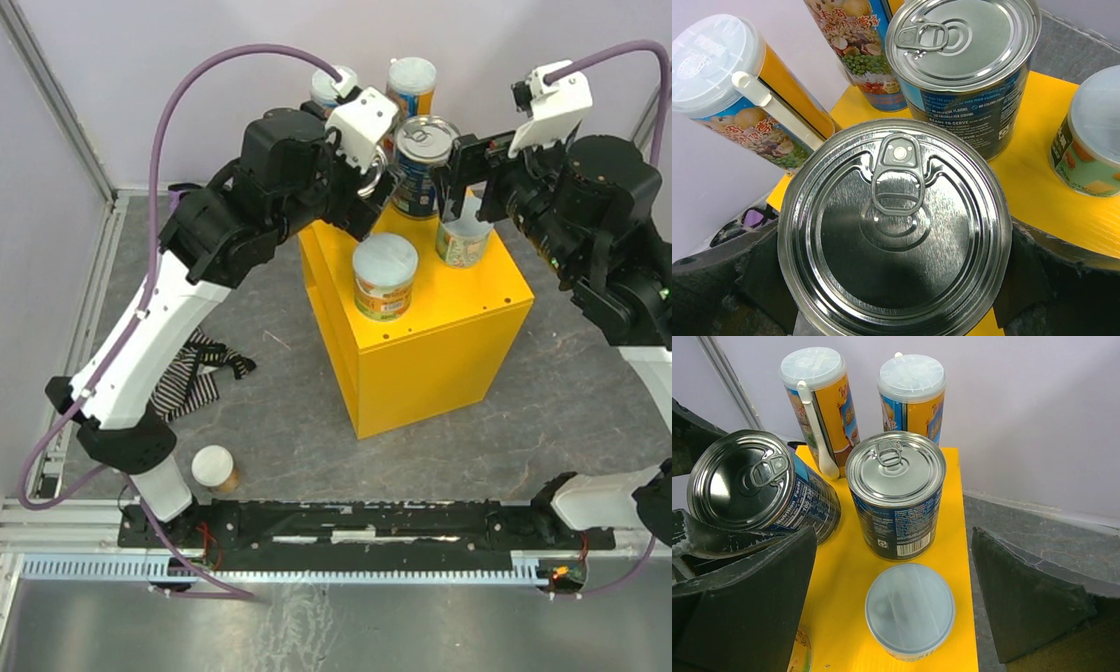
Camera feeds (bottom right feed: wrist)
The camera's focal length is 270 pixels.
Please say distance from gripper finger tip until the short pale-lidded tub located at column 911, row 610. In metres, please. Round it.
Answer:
0.08 m.
